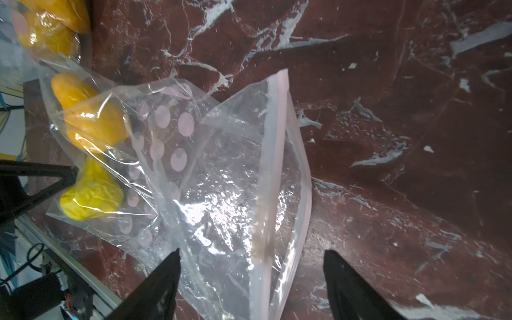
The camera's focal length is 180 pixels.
Q: What's the along-axis gap between the gripper tips and the bag seen at (207, 163)? Report lengths in cm. Tell me briefly.
A: 11.4 centimetres forward.
Q: Where does the bag seen at (207, 163) sit laterally compared with the fingertips? Report lengths in cm. Tell me briefly.
A: About 5.1 centimetres to the left, I think.
